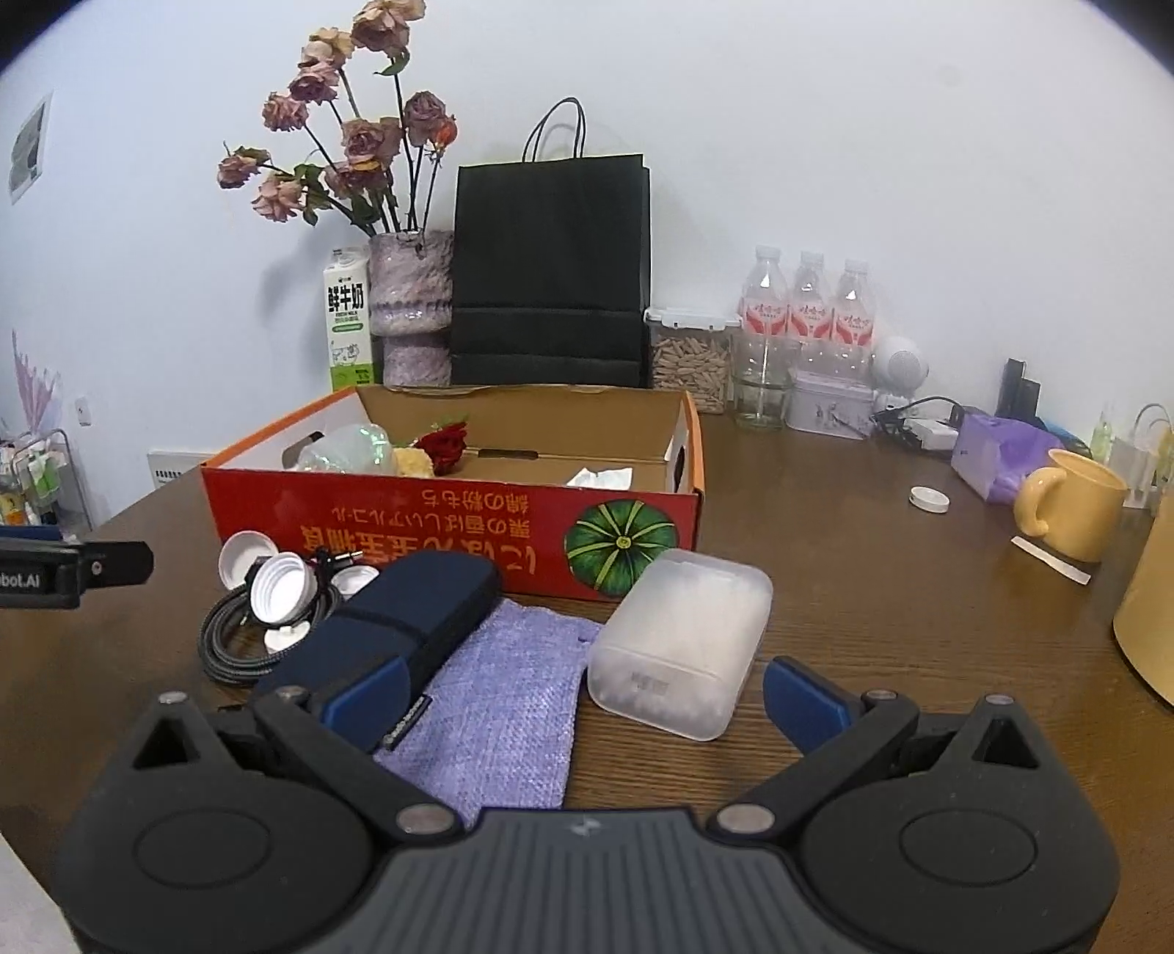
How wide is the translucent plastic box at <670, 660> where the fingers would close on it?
0.063 m.
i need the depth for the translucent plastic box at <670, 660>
0.212 m.
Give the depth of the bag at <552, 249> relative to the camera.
0.610 m.
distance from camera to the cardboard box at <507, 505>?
0.280 m.
